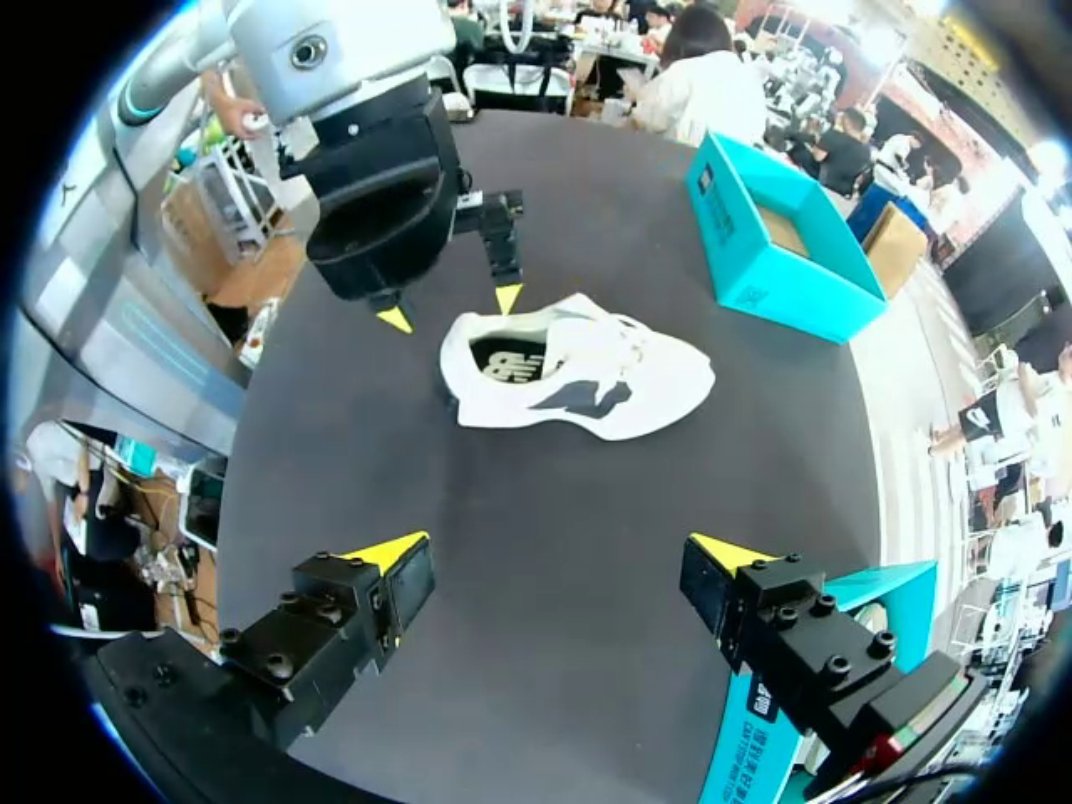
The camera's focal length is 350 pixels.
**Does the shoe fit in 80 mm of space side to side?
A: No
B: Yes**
A

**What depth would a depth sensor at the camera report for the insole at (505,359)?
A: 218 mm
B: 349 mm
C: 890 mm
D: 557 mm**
B

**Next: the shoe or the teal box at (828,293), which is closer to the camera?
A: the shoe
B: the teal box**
A

